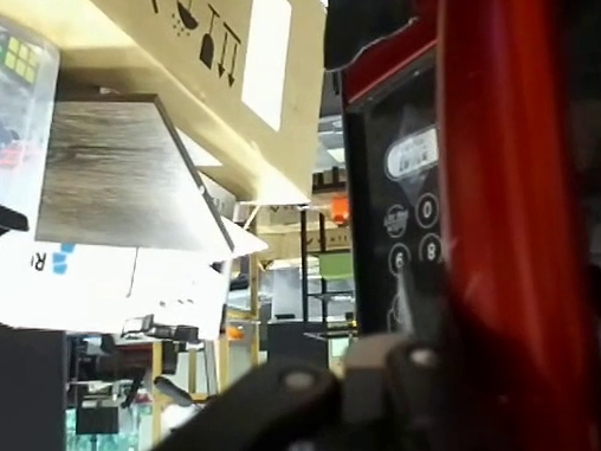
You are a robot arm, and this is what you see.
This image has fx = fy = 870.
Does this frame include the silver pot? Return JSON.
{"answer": false}
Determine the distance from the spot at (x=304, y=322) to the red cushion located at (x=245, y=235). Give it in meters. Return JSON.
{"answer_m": null}
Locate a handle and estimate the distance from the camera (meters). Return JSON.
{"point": [512, 85], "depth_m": 0.140}
